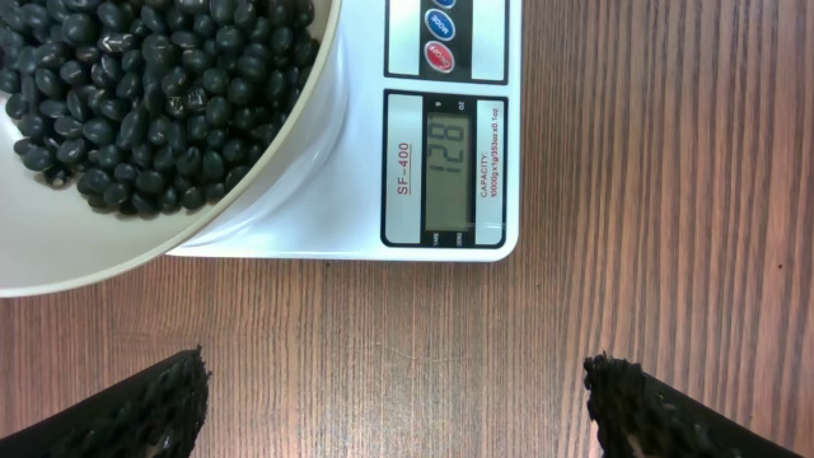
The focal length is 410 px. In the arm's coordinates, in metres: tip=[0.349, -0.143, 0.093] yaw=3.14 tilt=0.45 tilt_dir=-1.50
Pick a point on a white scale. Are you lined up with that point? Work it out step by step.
White scale: pixel (405, 196)
Where the gripper would land: (414, 299)
Offset right in the image ≈ -0.004 m
Offset up in the image ≈ 0.048 m
Image right, in the arm's axes = (cos(yaw), sin(yaw)) = (cos(3.14), sin(3.14)) = (-1.000, 0.002)
Image up, in the arm's axes = (-sin(yaw), cos(yaw)) = (-0.002, -1.000)
Move = offset right × image right + offset up × image up = -0.004 × (-1.000, 0.002) + 0.048 × (-0.002, -1.000) = (0.004, -0.048) m
Goal = tip + move = (0.349, -0.143) + (0.004, -0.048) = (0.353, -0.191) m
Length of the move = √(0.004² + (-0.048)²) = 0.048 m
Lined up (within 0.02 m)? 0.048 ≥ 0.02, so no
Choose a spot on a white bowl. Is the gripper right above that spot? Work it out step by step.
White bowl: pixel (69, 246)
Where the gripper would land: (414, 299)
Offset right in the image ≈ -0.109 m
Offset up in the image ≈ 0.028 m
Image right, in the arm's axes = (cos(yaw), sin(yaw)) = (cos(3.14), sin(3.14)) = (-1.000, 0.002)
Image up, in the arm's axes = (-sin(yaw), cos(yaw)) = (-0.002, -1.000)
Move = offset right × image right + offset up × image up = -0.109 × (-1.000, 0.002) + 0.028 × (-0.002, -1.000) = (0.109, -0.028) m
Goal = tip + move = (0.349, -0.143) + (0.109, -0.028) = (0.458, -0.171) m
Length of the move = √(0.109² + (-0.028)²) = 0.113 m
Lined up (within 0.02 m)? 0.113 ≥ 0.02, so no
